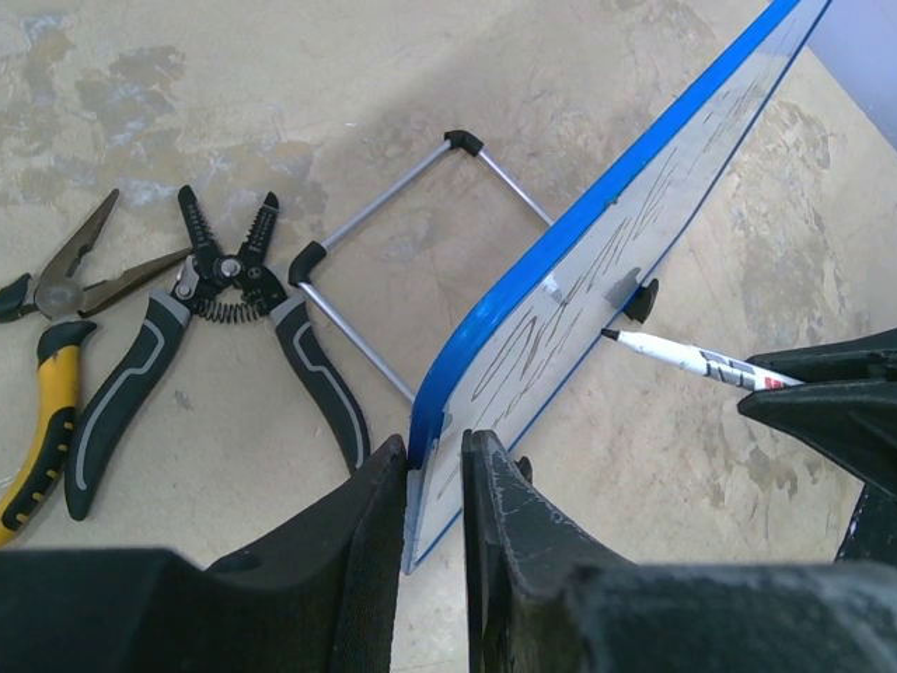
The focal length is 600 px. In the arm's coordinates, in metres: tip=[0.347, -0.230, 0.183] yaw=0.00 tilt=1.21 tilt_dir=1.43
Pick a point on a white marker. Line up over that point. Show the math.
White marker: at (721, 368)
Where the gripper would land: (333, 499)
Error right in the image ≈ 0.119 m
Error up in the image ≈ 0.040 m
Image right, in the arm's axes = (cos(yaw), sin(yaw)) = (cos(0.00), sin(0.00)) = (1.000, 0.000)
Image up, in the arm's axes = (-sin(yaw), cos(yaw)) = (0.000, 1.000)
Move = error right × image right + error up × image up = 0.119 × (1.000, 0.000) + 0.040 × (0.000, 1.000) = (0.119, 0.040) m
New position = tip + move = (0.347, -0.230) + (0.119, 0.040) = (0.466, -0.190) m
Distance to move = √(0.119² + 0.040²) = 0.126 m
Lined up already (within 0.02 m)? 0.126 ≥ 0.02, so no
